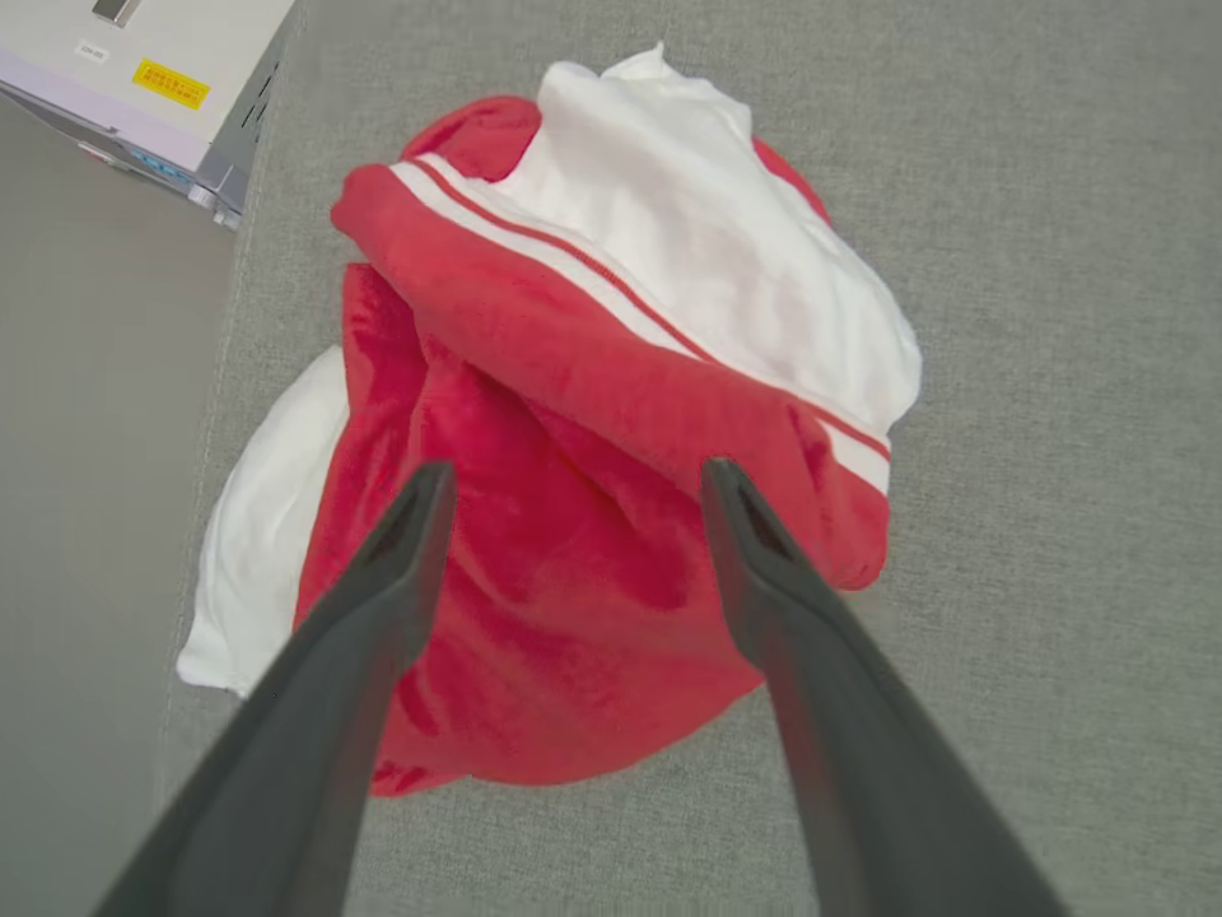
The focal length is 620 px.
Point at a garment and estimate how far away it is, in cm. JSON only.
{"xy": [555, 562], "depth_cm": 13.1}
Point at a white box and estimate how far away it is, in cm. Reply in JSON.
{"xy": [120, 64], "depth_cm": 45.0}
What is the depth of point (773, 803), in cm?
18.7
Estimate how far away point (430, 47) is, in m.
0.232
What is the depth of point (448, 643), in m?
0.146
